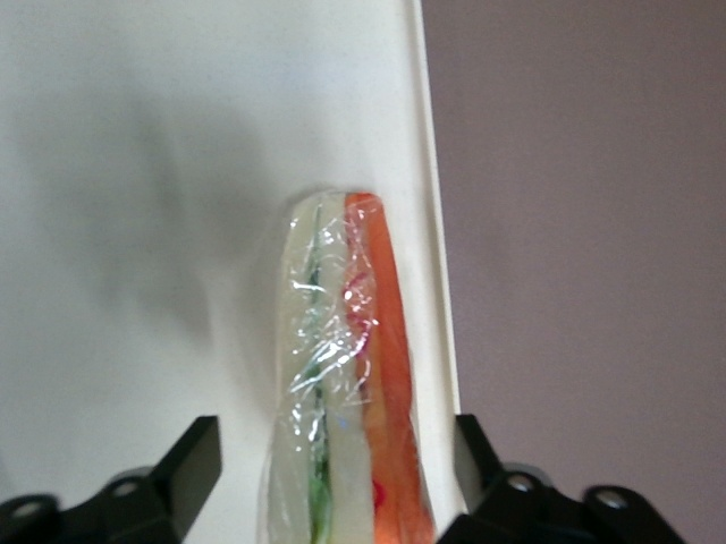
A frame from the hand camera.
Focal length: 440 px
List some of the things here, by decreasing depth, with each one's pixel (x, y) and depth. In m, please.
1. white tray: [154, 155]; 0.197 m
2. plastic wrapped sandwich: [344, 466]; 0.151 m

